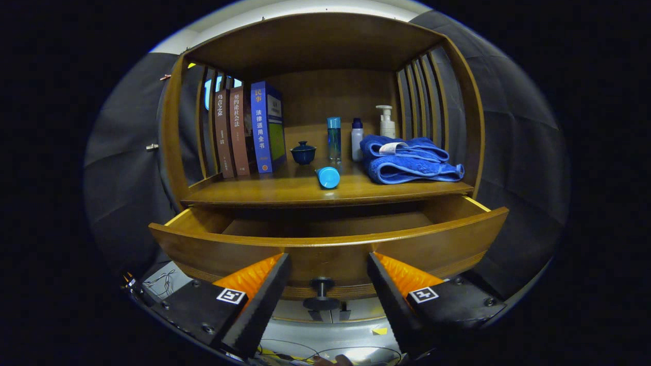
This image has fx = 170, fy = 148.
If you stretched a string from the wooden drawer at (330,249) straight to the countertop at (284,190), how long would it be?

roughly 5.9 in

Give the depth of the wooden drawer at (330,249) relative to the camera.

roughly 5.3 in

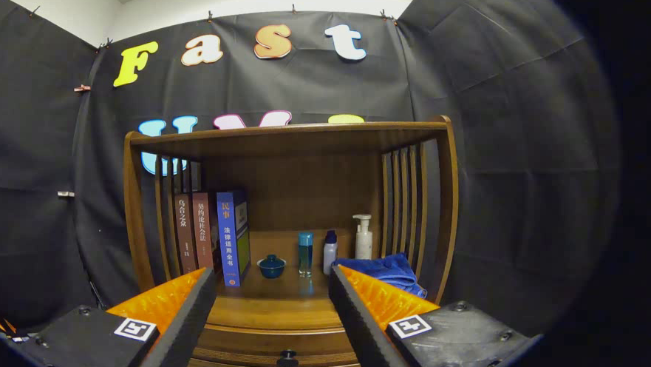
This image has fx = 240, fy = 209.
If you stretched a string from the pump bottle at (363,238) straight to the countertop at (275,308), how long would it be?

roughly 11.3 in

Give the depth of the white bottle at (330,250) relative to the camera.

roughly 22.8 in

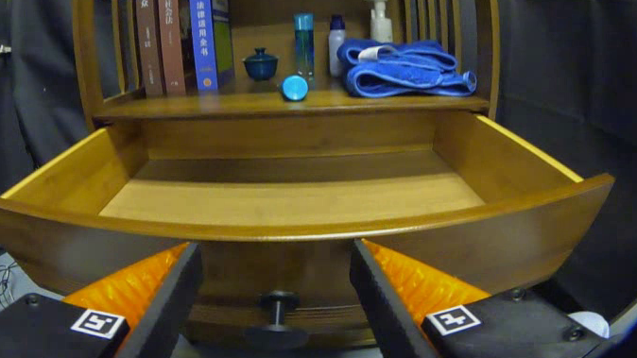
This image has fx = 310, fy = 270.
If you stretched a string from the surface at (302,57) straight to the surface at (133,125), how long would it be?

roughly 13.1 in

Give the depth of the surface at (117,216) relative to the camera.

roughly 12.4 in

